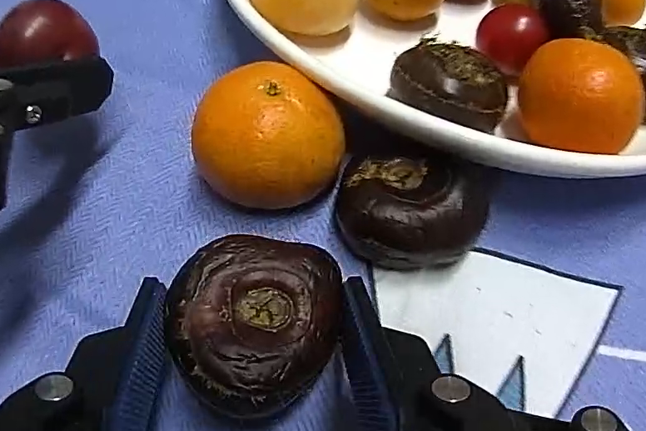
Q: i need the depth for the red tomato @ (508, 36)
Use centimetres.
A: About 16.6 cm
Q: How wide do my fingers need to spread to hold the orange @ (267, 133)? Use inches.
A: About 1.8 in
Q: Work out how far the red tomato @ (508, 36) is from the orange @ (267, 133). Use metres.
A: About 0.099 m
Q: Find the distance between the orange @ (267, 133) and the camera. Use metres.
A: About 0.141 m
